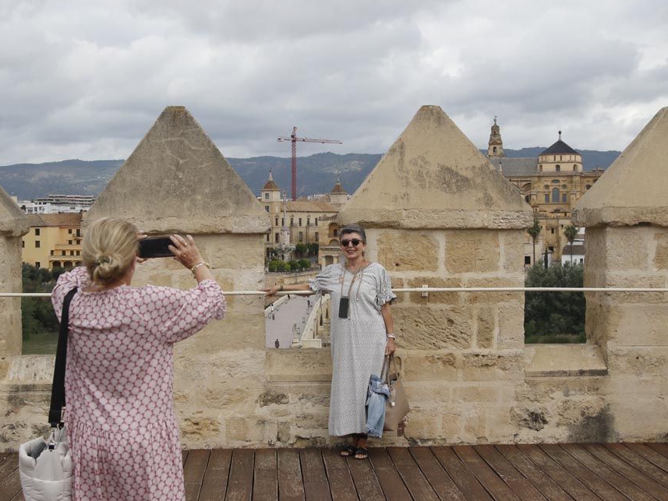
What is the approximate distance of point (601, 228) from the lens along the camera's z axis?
14.6 feet

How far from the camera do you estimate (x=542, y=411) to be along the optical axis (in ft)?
14.4

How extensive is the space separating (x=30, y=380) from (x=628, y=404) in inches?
142

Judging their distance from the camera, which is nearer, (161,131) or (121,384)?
(121,384)

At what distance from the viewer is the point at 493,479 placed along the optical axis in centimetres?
371

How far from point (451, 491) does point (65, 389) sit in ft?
6.63

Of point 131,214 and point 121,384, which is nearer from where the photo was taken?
point 121,384

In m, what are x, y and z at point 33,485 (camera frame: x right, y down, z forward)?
(-0.94, 0.74, 2.24)

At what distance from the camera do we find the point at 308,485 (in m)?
3.64

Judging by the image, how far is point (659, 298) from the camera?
4.42 m

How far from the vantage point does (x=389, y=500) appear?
3418 millimetres

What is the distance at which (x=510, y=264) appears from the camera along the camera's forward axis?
4.36 m

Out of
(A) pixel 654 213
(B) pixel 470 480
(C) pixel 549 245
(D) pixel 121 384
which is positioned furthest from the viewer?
(C) pixel 549 245

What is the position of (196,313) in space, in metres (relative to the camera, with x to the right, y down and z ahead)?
(-0.44, 0.20, 2.29)

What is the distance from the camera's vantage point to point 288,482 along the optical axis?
3674mm

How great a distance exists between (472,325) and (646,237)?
47.2 inches

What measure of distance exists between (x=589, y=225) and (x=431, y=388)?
143 centimetres

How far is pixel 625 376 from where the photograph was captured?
442cm

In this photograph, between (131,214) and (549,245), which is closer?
(131,214)

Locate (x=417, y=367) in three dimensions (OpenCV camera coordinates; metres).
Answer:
(0.51, 0.71, 4.35)

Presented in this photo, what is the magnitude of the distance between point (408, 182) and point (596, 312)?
151cm

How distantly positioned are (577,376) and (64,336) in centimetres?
320

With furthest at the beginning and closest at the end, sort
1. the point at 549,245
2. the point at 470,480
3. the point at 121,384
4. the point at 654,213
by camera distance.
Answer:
the point at 549,245
the point at 654,213
the point at 470,480
the point at 121,384
